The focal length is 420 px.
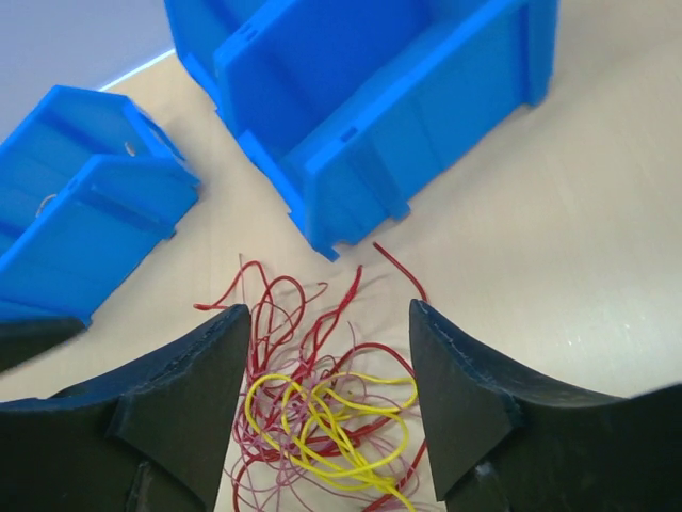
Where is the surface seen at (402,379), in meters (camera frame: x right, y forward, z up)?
(0.041, 0.293, -0.084)

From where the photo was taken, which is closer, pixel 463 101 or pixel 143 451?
pixel 143 451

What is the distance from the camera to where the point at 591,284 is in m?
0.267

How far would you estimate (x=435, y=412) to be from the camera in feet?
0.355

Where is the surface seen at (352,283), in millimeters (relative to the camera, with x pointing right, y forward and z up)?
(7, 337, -19)

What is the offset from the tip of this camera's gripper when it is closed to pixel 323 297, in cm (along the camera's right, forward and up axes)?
(-1.1, 19.4, -1.2)

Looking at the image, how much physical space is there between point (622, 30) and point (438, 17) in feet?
0.487

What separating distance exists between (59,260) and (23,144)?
14.2 centimetres

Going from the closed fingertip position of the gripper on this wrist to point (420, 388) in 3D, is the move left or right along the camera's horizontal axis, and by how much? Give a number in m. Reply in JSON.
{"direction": "right", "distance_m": 0.029}

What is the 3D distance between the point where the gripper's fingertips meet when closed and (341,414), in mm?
177

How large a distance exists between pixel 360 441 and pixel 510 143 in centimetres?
24.7

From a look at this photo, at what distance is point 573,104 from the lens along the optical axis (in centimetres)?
31.1

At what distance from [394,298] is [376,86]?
20.1cm

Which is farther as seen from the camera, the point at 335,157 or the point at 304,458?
the point at 304,458

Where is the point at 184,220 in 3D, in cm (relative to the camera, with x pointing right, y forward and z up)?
(-16.6, 44.1, 4.1)

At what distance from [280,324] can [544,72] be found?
269 mm

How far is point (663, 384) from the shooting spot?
236 millimetres

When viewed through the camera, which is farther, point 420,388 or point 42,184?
point 42,184

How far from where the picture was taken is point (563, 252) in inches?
11.04

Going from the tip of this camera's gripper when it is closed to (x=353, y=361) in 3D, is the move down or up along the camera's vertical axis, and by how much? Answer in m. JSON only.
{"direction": "down", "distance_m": 0.057}

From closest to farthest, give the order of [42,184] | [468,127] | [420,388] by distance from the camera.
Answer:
[420,388] → [468,127] → [42,184]

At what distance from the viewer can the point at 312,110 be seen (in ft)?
1.266

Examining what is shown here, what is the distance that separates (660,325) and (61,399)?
0.294m

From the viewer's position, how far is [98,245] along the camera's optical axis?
396mm

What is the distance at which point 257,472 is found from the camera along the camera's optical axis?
31.6cm

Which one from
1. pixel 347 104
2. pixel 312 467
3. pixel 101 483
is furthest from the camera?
pixel 347 104

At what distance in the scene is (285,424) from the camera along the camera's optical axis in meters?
0.303
